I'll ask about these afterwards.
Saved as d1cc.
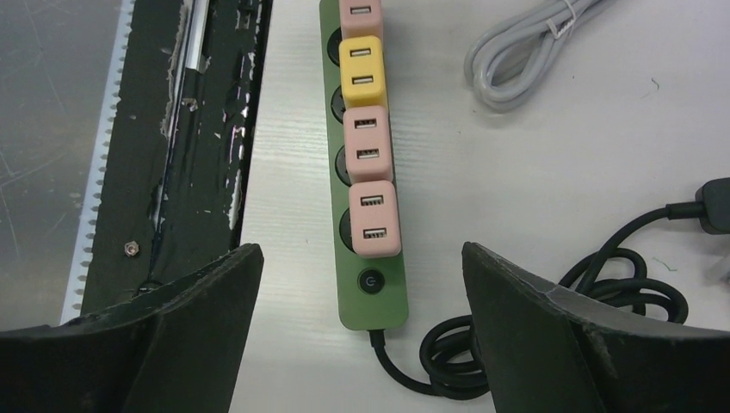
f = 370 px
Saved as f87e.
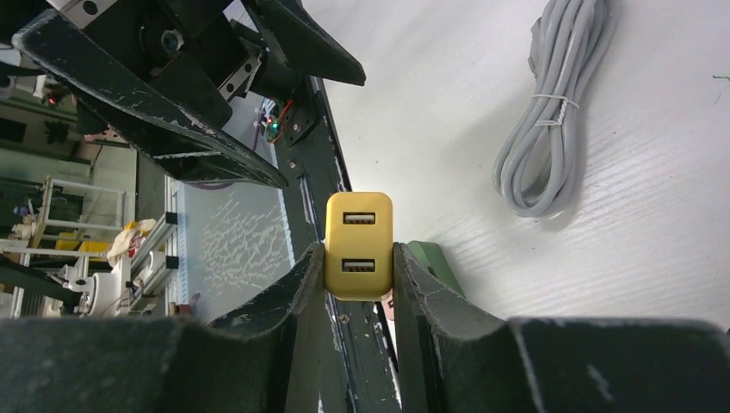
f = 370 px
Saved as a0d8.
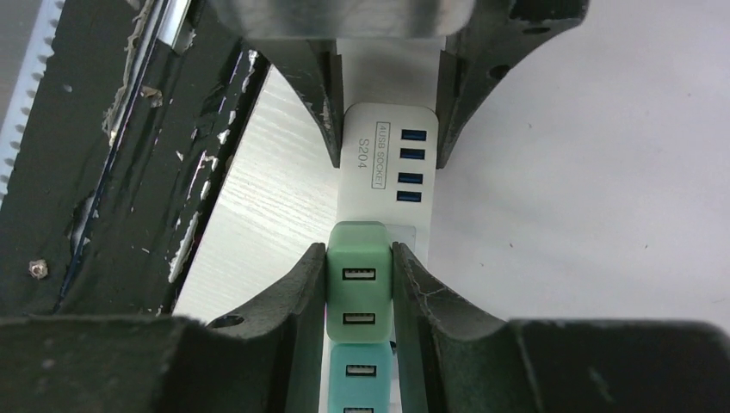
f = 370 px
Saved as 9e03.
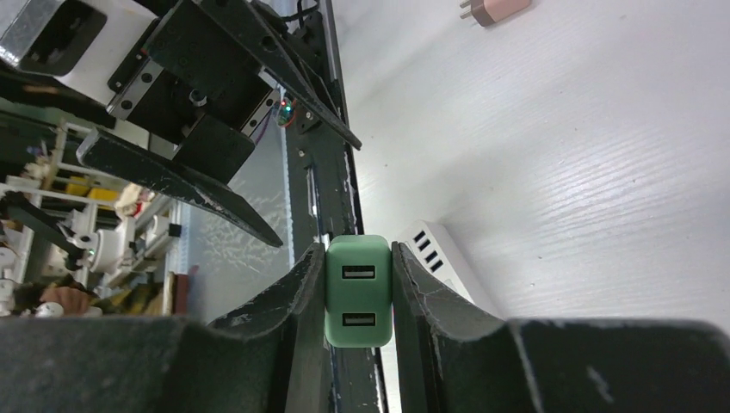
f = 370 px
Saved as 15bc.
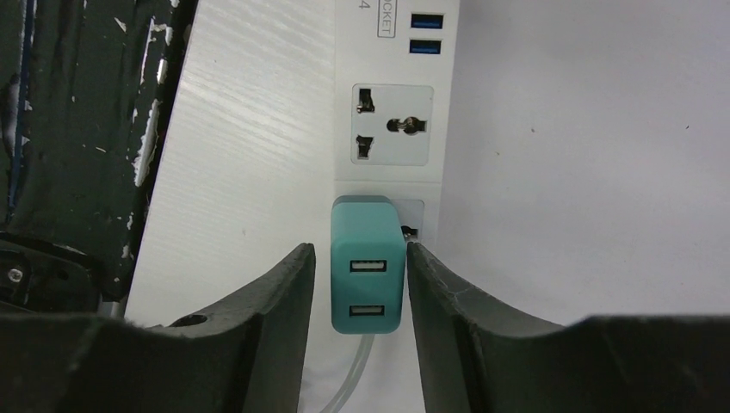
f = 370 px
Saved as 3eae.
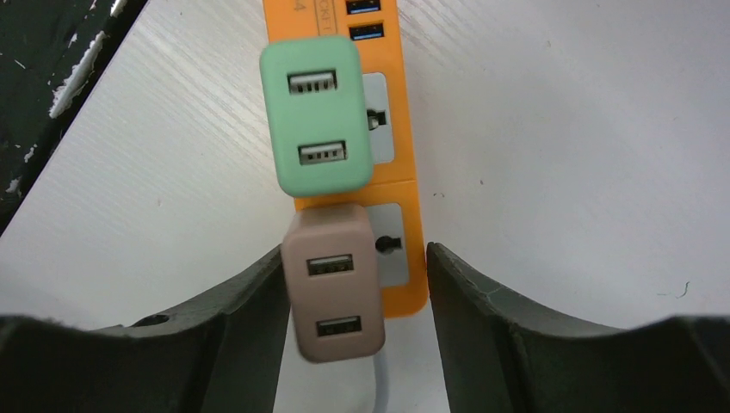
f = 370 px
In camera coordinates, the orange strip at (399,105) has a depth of 14.2 cm.
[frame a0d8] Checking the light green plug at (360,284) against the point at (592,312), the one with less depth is the light green plug at (360,284).
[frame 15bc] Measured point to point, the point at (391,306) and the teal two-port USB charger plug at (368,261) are 1.9 cm apart.
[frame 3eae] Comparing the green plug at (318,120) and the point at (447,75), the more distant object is the point at (447,75).
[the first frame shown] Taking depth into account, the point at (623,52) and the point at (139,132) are 38.8 cm apart.
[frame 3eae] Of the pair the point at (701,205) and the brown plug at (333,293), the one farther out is the point at (701,205).
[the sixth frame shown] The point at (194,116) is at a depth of 17.5 cm.
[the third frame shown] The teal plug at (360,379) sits 15.1 cm from the camera.
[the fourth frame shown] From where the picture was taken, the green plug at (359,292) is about 13.9 cm away.
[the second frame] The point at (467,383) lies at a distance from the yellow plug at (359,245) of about 8.6 cm.
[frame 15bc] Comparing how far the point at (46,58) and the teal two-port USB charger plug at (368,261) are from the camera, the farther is the point at (46,58).
